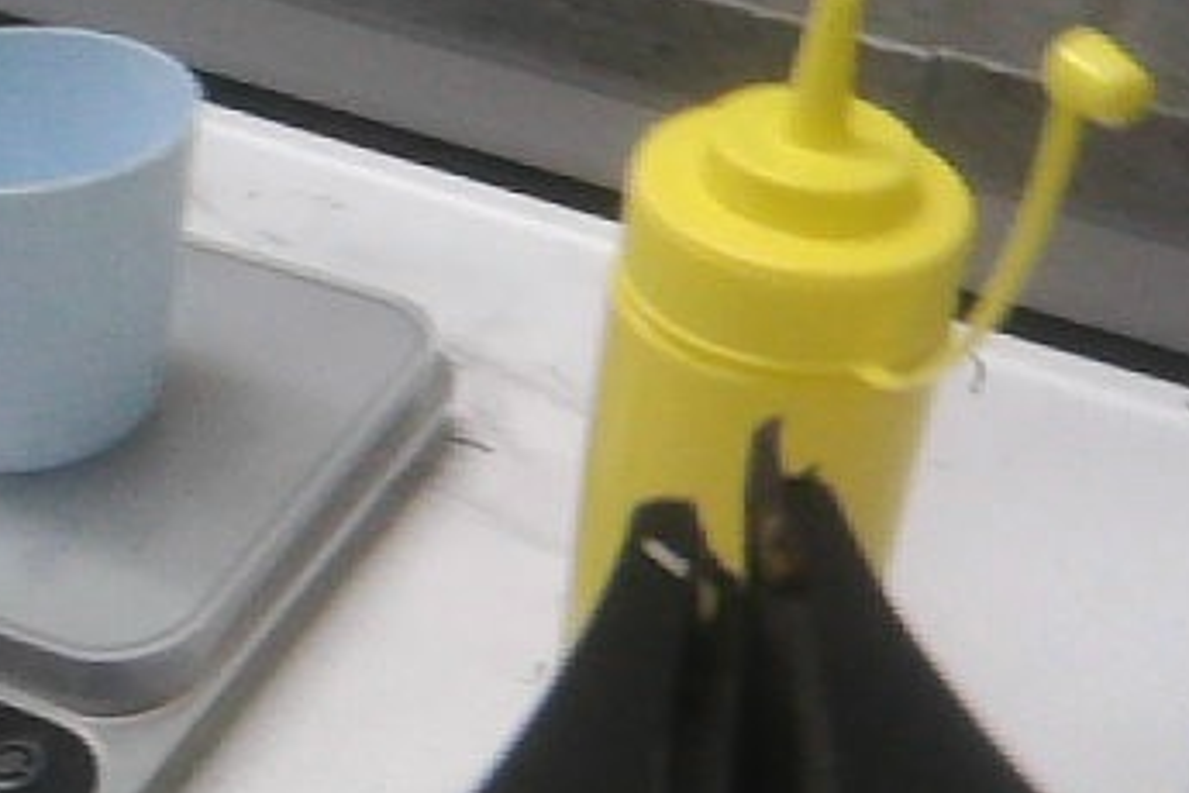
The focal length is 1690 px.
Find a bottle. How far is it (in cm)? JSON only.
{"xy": [797, 236], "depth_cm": 28.5}
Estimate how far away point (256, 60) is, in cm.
62.7
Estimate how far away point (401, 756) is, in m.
0.374
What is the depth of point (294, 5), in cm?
61.5
